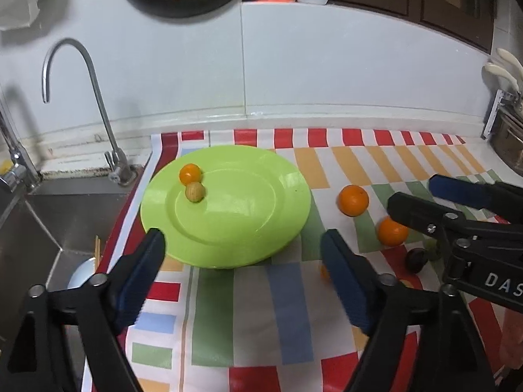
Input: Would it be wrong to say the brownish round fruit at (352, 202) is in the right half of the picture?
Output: no
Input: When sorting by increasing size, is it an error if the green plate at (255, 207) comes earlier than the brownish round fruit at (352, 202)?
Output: yes
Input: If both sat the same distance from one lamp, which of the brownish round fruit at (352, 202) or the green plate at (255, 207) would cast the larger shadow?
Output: the green plate
